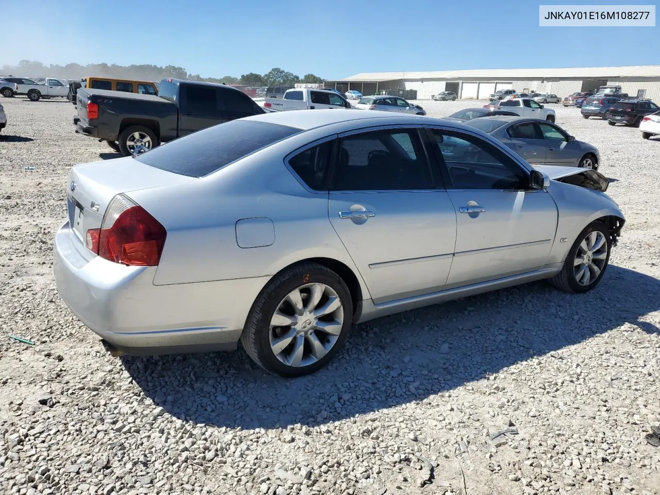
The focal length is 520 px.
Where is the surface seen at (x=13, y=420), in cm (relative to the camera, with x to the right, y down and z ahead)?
(-166, 91, 275)

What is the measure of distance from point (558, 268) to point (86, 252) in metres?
3.85

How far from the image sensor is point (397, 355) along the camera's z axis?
370 centimetres

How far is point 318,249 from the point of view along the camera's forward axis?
3.12 metres

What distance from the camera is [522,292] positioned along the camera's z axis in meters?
4.94

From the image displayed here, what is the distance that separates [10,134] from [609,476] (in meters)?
17.3

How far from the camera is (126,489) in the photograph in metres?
2.37

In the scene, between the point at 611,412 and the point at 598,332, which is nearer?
the point at 611,412

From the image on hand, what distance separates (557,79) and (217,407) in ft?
263

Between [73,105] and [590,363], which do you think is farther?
[73,105]

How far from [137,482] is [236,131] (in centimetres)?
231

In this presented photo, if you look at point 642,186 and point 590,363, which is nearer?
point 590,363

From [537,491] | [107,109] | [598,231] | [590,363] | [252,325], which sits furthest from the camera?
[107,109]

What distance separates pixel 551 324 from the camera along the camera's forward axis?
429cm

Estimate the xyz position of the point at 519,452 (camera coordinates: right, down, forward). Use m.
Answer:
(1.00, 1.08, 2.75)

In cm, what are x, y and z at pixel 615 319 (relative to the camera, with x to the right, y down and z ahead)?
(243, 62, 445)

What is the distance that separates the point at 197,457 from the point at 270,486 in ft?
1.36

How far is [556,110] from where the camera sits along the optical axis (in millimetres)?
45312

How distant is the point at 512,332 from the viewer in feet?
13.5

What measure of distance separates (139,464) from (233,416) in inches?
22.6

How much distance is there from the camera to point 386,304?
11.9 ft

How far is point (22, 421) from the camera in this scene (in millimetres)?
2750

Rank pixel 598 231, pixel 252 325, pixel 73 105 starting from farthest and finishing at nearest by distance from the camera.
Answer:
1. pixel 73 105
2. pixel 598 231
3. pixel 252 325
